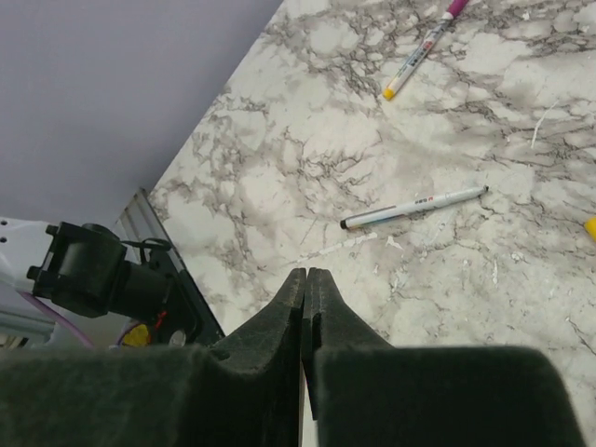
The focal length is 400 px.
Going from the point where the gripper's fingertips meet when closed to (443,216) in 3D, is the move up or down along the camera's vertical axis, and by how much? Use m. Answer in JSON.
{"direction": "up", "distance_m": 0.025}

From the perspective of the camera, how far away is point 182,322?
1.534 ft

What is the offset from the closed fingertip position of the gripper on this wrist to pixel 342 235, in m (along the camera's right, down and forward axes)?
(0.036, -0.009, 0.216)

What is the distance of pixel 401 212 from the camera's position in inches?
12.67

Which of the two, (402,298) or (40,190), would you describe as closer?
(402,298)

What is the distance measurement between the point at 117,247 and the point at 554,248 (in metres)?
0.412

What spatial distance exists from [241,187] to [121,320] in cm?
25.9

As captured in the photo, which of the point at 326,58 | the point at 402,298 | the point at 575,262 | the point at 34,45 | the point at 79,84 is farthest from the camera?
the point at 79,84

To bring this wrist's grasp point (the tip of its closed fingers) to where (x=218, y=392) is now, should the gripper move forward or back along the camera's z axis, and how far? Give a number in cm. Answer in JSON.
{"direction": "back", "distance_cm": 11.2}

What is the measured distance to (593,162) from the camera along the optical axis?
242mm

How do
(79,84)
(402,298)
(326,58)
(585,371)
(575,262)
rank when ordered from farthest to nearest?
(79,84)
(326,58)
(402,298)
(575,262)
(585,371)

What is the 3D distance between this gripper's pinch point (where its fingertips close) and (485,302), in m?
0.161

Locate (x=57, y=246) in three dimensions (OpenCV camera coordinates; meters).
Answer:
(-0.237, 0.023, 0.415)

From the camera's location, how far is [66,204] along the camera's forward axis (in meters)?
0.690

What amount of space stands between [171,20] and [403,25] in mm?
395

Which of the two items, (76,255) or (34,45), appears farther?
(34,45)

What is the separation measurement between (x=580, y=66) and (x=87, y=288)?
1.539 feet

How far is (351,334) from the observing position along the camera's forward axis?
0.273ft

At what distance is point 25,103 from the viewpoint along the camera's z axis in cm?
60.9

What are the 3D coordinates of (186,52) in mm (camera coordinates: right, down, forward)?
(-182, -281, 679)

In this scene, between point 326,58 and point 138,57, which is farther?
point 138,57

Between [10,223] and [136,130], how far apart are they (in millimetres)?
325

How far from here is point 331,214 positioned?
386 mm

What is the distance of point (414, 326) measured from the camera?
0.281 metres

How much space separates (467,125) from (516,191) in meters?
0.078

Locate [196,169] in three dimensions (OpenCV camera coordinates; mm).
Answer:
(-151, -82, 624)

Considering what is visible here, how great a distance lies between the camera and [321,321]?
91 millimetres
